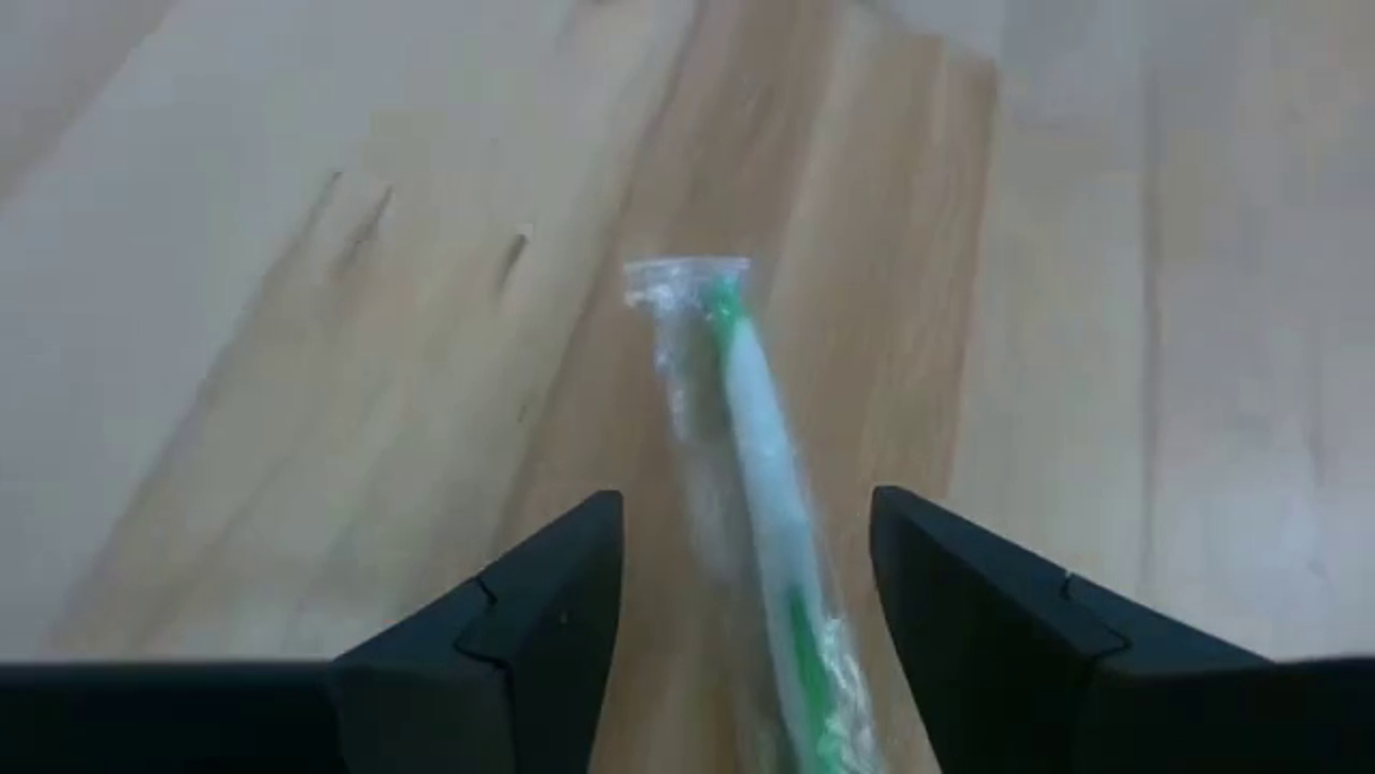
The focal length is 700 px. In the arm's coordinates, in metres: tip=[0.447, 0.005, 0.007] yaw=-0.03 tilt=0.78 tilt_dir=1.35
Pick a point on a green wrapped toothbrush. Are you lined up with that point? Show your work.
Green wrapped toothbrush: at (765, 465)
Where the gripper would land if it went straight down: (734, 534)
Gap right in the image ≈ 0.006 m
Gap up in the image ≈ 0.012 m
Image right, in the arm's axes = (cos(yaw), sin(yaw)) = (cos(-0.03), sin(-0.03)) = (1.000, -0.030)
Image up, in the arm's axes = (-sin(yaw), cos(yaw)) = (0.030, 1.000)
Move = gap right × image right + gap up × image up = 0.006 × (1.000, -0.030) + 0.012 × (0.030, 1.000) = (0.006, 0.012) m
New position = tip + move = (0.447, 0.005) + (0.006, 0.012) = (0.453, 0.017) m
Distance to move = √(0.006² + 0.012²) = 0.013 m
Lined up (within 0.02 m)? 0.013 < 0.02, so yes
